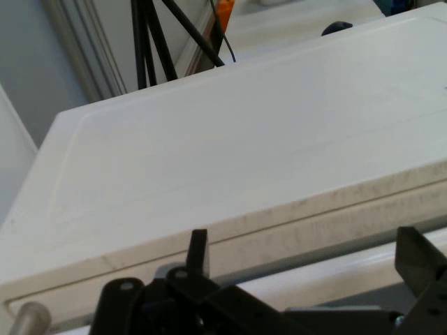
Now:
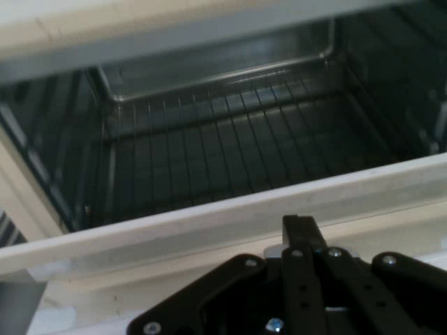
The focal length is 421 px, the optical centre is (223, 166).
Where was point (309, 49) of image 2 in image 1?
hidden
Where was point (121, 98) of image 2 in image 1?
hidden
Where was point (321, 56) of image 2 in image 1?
hidden
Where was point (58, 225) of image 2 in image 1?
out of view
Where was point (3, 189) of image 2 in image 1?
out of view
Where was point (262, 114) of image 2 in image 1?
hidden
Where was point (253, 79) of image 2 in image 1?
hidden
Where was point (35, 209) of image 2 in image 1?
out of view
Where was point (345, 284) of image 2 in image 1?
on the gripper
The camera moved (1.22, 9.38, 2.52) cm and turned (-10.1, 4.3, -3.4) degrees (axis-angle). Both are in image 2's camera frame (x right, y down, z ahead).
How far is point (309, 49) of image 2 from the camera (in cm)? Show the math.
Same point in image 1: hidden, so can't triangulate
Estimated depth ~ 64.3 cm
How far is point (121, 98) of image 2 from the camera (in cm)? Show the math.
Same point in image 1: hidden, so can't triangulate
Estimated depth ~ 66.1 cm
